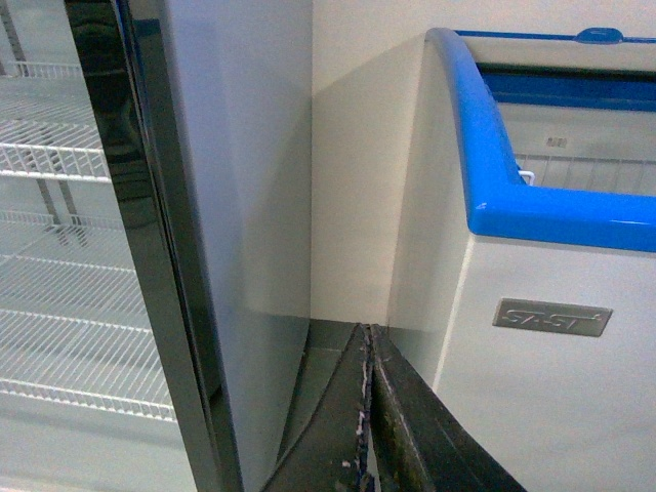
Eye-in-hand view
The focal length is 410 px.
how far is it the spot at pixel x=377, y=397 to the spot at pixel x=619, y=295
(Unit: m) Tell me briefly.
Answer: About 0.236 m.
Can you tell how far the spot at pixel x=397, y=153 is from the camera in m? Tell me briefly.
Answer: 0.773 m or so.
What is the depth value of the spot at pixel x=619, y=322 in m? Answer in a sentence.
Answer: It's roughly 0.256 m from the lens.
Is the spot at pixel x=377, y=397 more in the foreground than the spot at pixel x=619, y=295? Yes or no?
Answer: Yes.
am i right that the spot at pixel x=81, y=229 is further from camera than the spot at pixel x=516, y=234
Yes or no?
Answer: Yes.
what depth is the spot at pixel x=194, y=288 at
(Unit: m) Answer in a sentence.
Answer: The camera is 0.332 m from the spot at pixel x=194, y=288.
